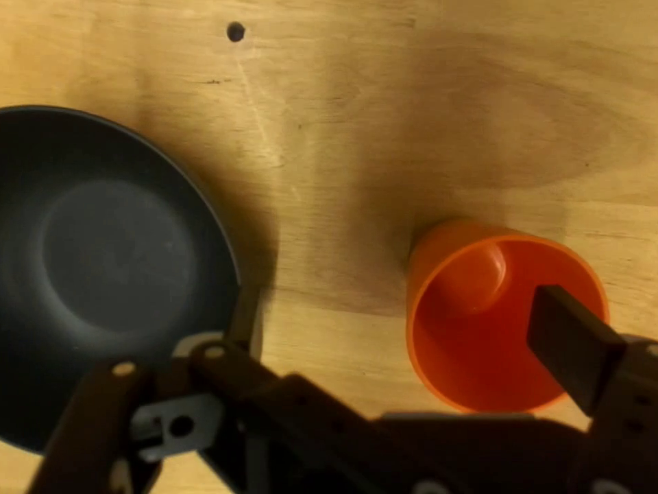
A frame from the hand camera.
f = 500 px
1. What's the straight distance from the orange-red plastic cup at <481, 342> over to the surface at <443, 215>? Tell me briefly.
Roughly 7 centimetres.
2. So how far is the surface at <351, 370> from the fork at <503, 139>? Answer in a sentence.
I don't see the fork anywhere in the frame.
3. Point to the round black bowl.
<119, 254>
